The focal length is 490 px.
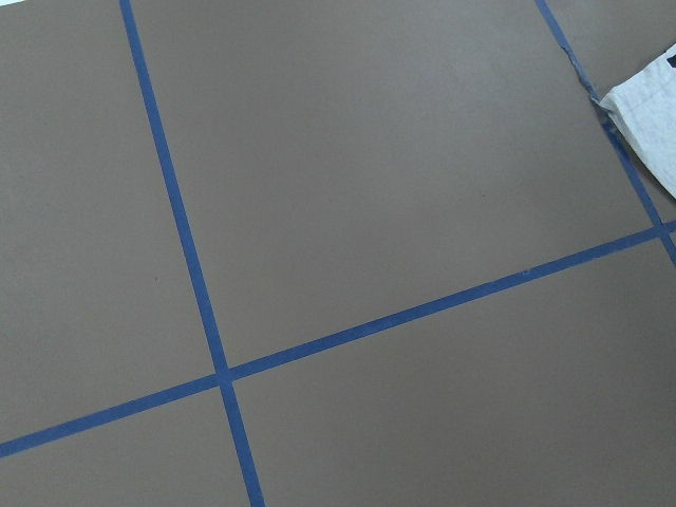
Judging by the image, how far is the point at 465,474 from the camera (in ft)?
1.238

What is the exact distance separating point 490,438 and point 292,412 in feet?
0.516

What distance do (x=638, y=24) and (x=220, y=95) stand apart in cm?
43.0

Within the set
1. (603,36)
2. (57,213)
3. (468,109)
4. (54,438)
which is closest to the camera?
(54,438)

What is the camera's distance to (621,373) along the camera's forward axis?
0.405 m

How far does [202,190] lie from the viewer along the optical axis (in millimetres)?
427

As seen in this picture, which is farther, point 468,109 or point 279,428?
point 468,109

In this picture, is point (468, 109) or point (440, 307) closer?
point (440, 307)

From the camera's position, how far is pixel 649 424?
1.296ft

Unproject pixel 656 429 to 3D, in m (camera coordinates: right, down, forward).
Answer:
(0.257, 0.140, 0.394)

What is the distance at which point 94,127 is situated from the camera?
1.434ft

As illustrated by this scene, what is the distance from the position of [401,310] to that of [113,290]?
0.237 m

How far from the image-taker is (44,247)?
0.406 m

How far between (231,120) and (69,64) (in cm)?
16.1

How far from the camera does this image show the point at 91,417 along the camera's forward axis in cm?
37.4

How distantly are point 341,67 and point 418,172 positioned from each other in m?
0.128

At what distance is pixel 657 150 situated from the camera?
1.506 feet

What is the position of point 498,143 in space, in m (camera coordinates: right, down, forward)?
(0.148, -0.105, 0.456)

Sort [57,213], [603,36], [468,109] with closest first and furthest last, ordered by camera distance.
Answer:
[57,213] → [468,109] → [603,36]

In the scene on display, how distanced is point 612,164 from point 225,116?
36.0 centimetres

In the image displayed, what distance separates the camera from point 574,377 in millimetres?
402

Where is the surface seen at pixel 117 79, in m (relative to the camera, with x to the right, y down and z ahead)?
(-0.203, -0.163, 0.451)

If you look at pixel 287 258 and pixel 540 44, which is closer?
pixel 287 258
